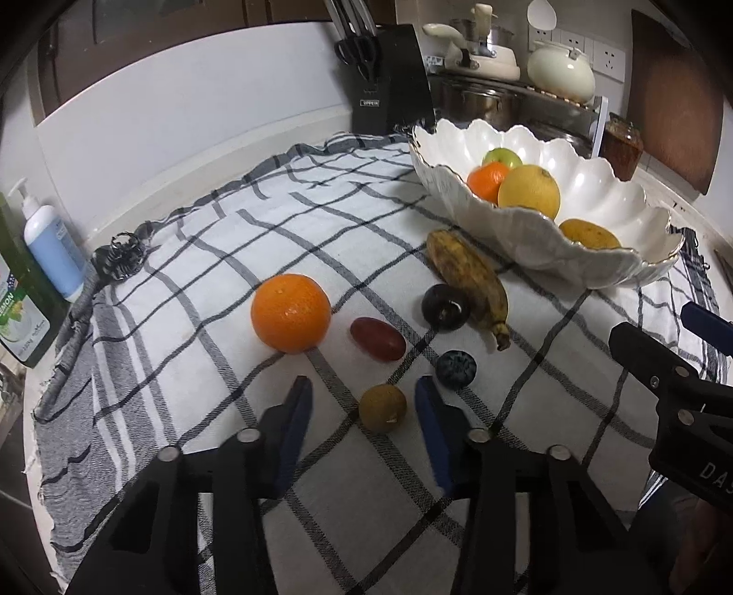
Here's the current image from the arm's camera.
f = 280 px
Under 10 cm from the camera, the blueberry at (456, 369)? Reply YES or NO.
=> NO.
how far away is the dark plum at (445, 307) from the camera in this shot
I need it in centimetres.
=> Roughly 15.2 cm.
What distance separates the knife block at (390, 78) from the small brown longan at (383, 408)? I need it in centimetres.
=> Roughly 47.8 cm.
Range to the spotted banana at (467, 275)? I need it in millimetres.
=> Roughly 158 mm.
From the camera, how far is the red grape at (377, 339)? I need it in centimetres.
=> Roughly 14.7 cm.
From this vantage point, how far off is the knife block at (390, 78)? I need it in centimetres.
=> Roughly 34.1 cm.
